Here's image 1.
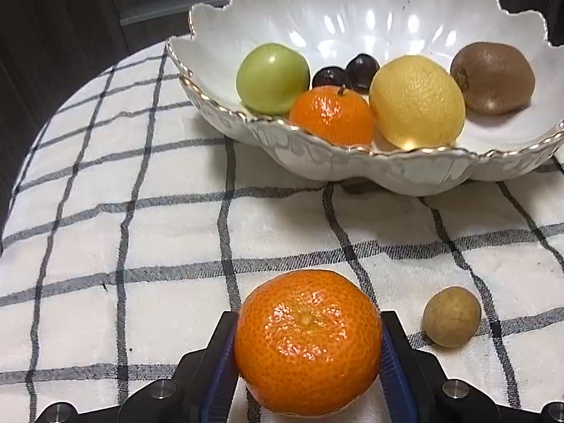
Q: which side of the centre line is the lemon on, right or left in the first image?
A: right
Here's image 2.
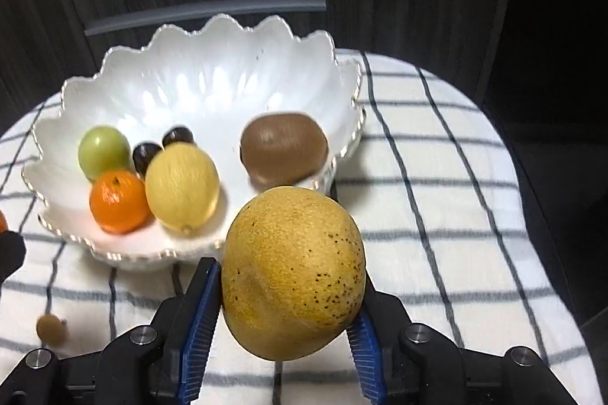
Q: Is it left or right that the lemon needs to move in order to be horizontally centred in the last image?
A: right
